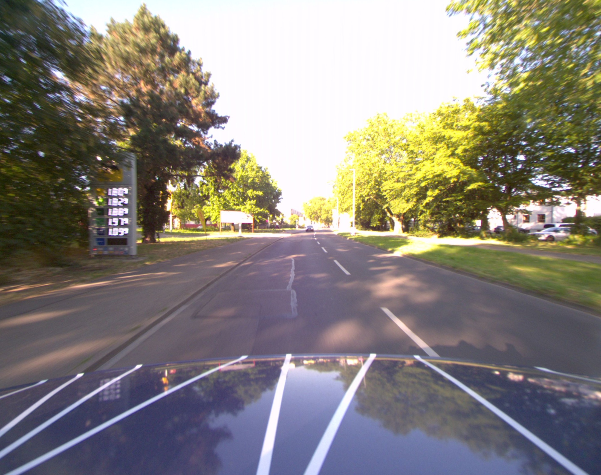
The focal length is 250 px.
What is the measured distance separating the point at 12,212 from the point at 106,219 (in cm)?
283

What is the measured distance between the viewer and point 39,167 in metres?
6.73

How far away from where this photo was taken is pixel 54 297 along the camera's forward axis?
16.9 feet

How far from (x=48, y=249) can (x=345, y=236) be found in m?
23.1

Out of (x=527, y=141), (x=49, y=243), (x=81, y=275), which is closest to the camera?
(x=81, y=275)

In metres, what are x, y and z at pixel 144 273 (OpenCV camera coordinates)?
(-4.97, 1.15, 7.71)

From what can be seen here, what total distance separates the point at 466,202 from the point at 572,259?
18.3m

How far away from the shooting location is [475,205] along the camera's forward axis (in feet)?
81.4

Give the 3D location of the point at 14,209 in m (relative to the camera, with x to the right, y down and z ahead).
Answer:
(-7.64, -0.75, 6.26)

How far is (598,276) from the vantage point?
23.4 feet

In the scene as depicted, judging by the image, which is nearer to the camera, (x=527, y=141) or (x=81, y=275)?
(x=81, y=275)

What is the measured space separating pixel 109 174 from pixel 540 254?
1837 cm

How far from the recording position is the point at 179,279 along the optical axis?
7.21m

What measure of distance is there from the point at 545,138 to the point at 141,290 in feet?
92.1

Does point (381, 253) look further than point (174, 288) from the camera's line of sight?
Yes

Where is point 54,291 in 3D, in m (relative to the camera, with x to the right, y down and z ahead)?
(-5.69, 1.25, 5.53)

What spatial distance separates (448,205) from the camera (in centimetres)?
3031

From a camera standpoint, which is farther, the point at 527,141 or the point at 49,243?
the point at 527,141

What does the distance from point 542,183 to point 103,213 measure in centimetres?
3436

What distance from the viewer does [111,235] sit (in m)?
9.23

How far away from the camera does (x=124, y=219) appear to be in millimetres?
9231

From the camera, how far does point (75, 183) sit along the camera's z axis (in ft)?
28.9

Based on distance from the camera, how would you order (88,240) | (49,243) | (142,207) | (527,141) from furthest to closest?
1. (527,141)
2. (142,207)
3. (88,240)
4. (49,243)
